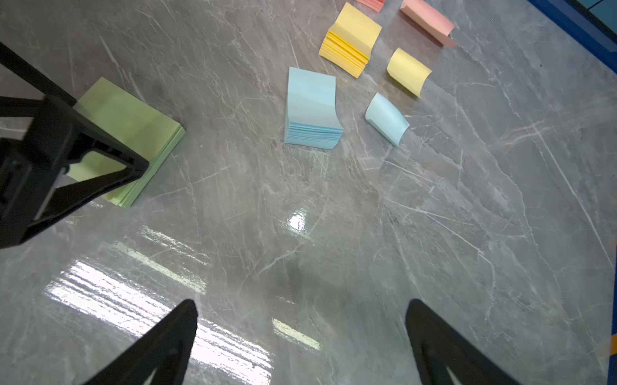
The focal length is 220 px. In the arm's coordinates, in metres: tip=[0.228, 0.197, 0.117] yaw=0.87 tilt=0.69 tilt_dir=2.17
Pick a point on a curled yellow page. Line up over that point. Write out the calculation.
Curled yellow page: at (410, 72)
Spot straight below the gripper: (277, 271)
Error right in the image ≈ 0.159 m
Error up in the image ≈ 0.218 m
Image right, in the arm's axes = (cos(yaw), sin(yaw)) = (cos(0.87), sin(0.87)) = (0.645, 0.764)
Image up, in the arm's axes = (-sin(yaw), cos(yaw)) = (-0.764, 0.645)
Move = error right × image right + error up × image up = 0.159 × (0.645, 0.764) + 0.218 × (-0.764, 0.645) = (-0.064, 0.262) m
Target = tip + move = (0.228, 0.197) + (-0.064, 0.262) = (0.164, 0.459) m
Distance to move = √((-0.064)² + 0.262²) = 0.270 m
Lined up to begin with (within 0.02 m)? 0.270 ≥ 0.02, so no
